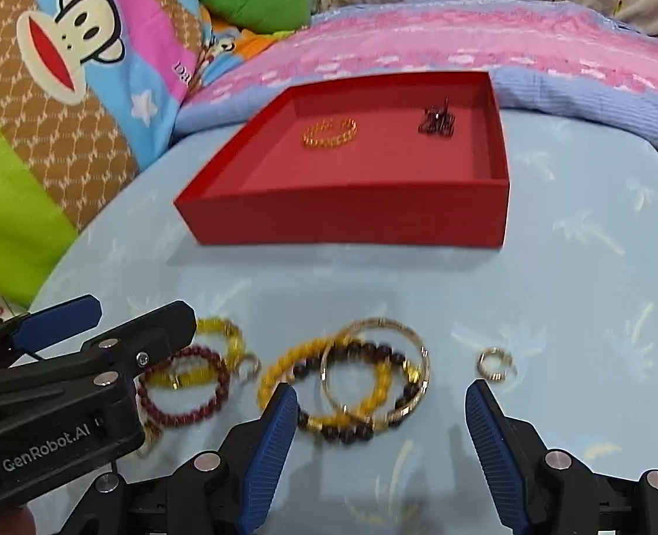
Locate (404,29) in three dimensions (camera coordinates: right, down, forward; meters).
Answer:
(0.136, -0.502, 0.626)

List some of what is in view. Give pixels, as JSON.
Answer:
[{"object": "gold bangle", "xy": [372, 369]}, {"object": "small gold ring", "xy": [493, 362]}]

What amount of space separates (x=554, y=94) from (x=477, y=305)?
29.8cm

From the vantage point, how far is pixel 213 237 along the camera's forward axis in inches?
11.40

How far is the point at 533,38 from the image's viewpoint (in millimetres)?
495

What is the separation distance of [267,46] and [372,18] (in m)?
0.286

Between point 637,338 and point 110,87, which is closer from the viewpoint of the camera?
point 637,338

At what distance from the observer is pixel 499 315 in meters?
0.182

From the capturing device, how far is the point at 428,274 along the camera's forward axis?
0.215 metres

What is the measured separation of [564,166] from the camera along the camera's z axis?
25.9 centimetres

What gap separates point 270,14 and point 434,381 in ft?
3.168

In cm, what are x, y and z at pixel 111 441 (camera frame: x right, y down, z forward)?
(-6.1, 4.4, 7.6)

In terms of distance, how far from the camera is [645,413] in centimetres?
11.6

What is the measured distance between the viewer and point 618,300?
0.533 ft

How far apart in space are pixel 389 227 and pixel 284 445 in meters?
0.163

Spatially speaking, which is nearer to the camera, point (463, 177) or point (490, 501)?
point (490, 501)

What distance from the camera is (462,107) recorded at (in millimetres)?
368
